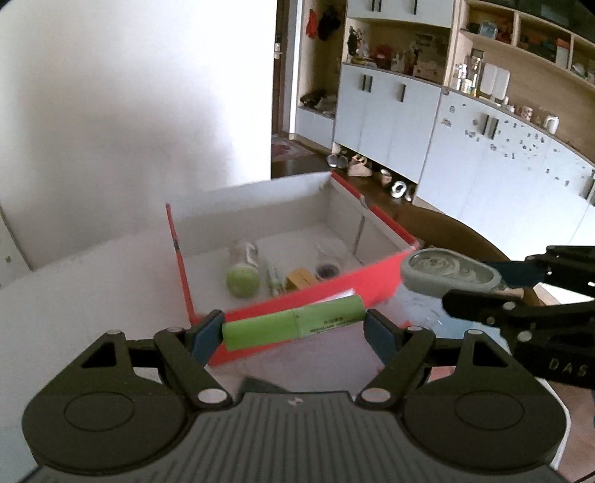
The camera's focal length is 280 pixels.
Input: Quick one: the spot at <527, 160> or the spot at <335, 180>, which is farther out from the camera?
Output: spot at <527, 160>
Input: Tell me the distance between the camera and the spot at <151, 39>. I need it in centimetres. Just the number.
Output: 66.0
Input: Estimate how far from the lens the spot at <331, 217> is. I need it in centimetres. Just the number.
Output: 48.1
Input: Along the viewing direction, how far away is the spot at <139, 301>? I need it in centimetres. Just the number.
Output: 34.5
